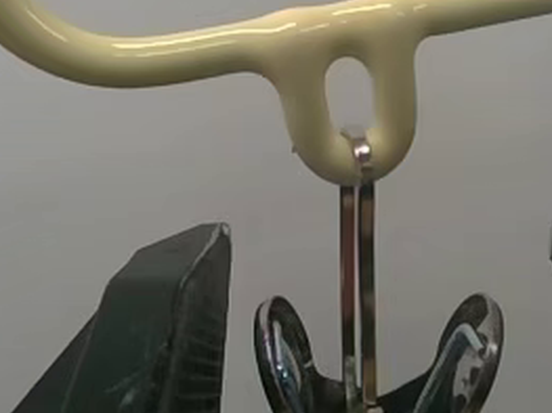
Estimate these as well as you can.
Distance of point (181, 269) from camera < 0.06 m?
A. Yes
B. No
B. No
Assess if point (177, 330) is at a larger distance from the camera than point (229, 59).
A. No
B. Yes
A. No
Can you tell how far point (210, 300) is from the camera?
A. 0.020 m
B. 0.042 m
C. 0.090 m
D. 0.192 m
C. 0.090 m
What's the camera's distance to point (175, 336)?
A. 0.173 m
B. 0.113 m
C. 0.074 m
D. 0.264 m
C. 0.074 m
